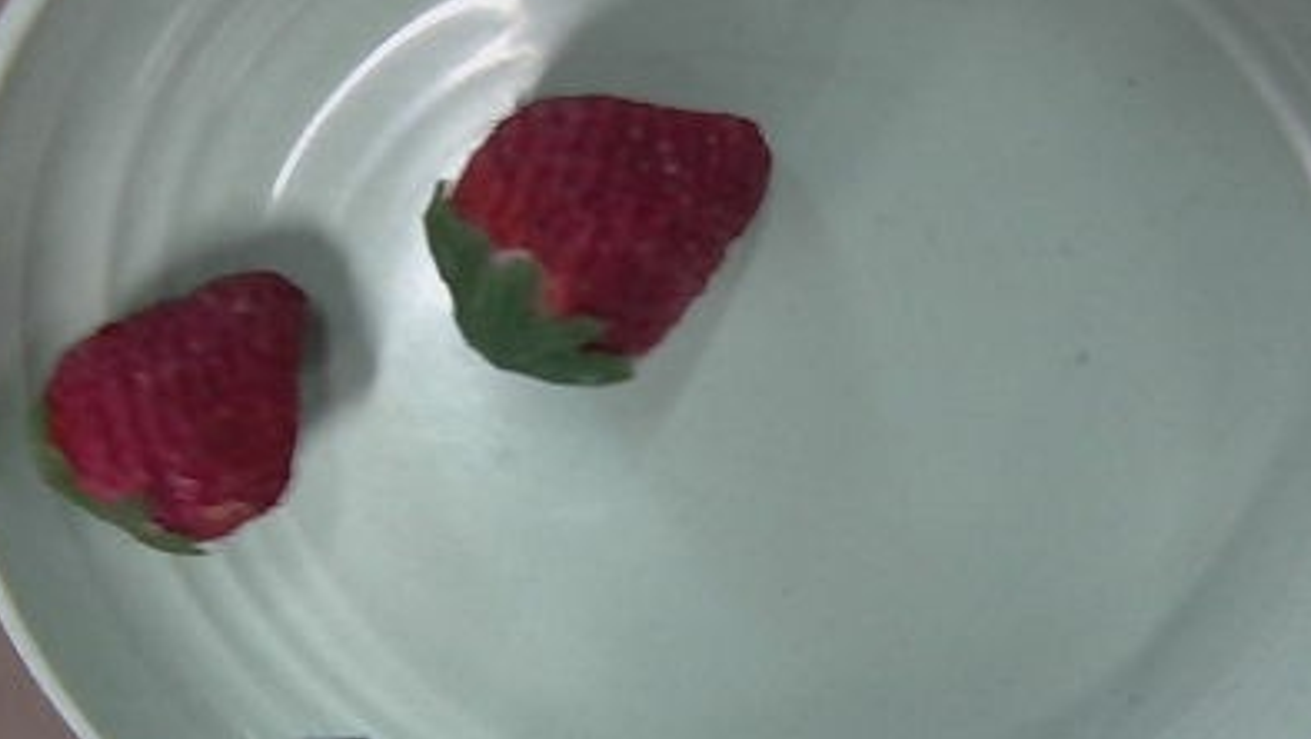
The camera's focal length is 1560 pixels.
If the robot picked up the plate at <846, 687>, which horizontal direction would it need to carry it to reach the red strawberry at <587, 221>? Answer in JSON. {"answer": "left"}
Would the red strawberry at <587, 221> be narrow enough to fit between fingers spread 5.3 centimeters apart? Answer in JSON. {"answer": true}
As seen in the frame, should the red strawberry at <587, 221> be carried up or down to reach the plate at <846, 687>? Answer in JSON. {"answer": "down"}
